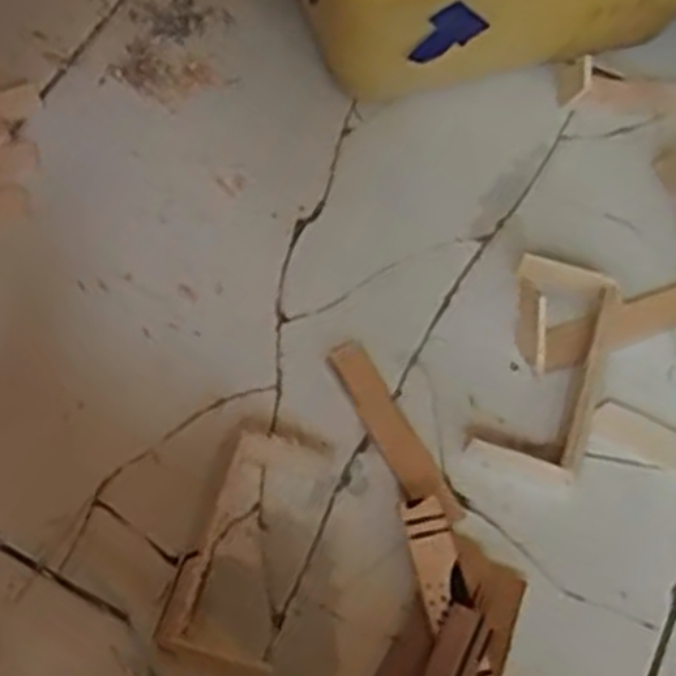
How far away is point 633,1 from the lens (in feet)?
1.744

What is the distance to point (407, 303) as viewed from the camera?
527 millimetres

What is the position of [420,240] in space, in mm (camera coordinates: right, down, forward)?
(43, -51, 548)

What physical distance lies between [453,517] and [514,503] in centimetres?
3.4

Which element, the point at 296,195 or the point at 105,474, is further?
the point at 296,195

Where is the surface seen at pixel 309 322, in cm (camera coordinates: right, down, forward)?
(-1.4, -0.7, 51.3)

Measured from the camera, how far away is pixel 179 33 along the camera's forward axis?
0.593 meters

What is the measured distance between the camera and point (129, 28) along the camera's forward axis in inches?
23.35

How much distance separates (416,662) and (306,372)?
144 millimetres

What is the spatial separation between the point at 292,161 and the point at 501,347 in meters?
0.149

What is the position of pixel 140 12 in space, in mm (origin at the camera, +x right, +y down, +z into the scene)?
(-116, -191, 598)

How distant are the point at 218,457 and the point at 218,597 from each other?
6.3 cm

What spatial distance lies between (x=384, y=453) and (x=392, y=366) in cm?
4.8

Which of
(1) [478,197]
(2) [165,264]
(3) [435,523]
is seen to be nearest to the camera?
(3) [435,523]

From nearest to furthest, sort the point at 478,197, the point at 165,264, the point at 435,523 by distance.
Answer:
the point at 435,523 < the point at 165,264 < the point at 478,197

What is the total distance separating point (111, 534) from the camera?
45.3 centimetres

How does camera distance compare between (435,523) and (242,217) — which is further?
(242,217)

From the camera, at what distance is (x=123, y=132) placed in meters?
0.555

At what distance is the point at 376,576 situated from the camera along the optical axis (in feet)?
1.484

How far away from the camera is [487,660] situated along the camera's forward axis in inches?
16.77

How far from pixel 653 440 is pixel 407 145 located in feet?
0.668

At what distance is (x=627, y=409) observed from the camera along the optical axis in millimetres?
505
